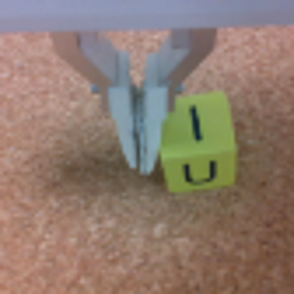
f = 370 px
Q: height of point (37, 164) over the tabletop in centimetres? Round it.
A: 0
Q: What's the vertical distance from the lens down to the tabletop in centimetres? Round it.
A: 17
